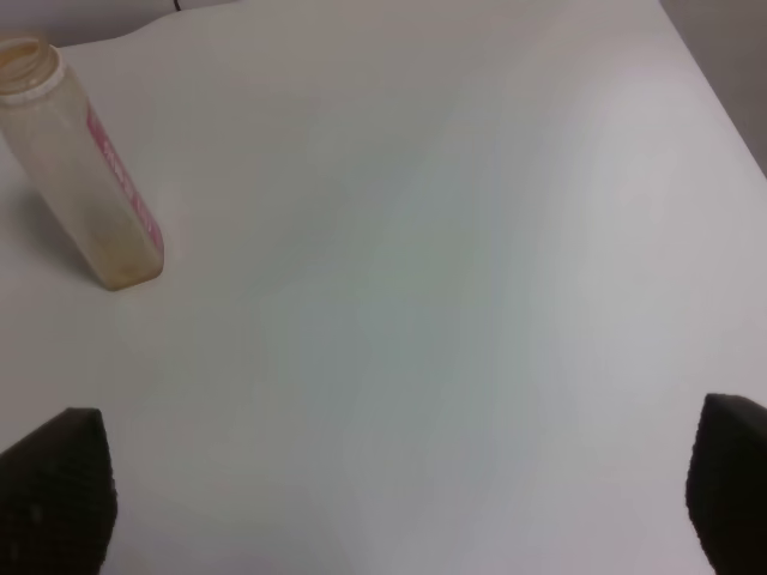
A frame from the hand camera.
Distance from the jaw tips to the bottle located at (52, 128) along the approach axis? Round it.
25 cm
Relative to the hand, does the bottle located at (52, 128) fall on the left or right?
left
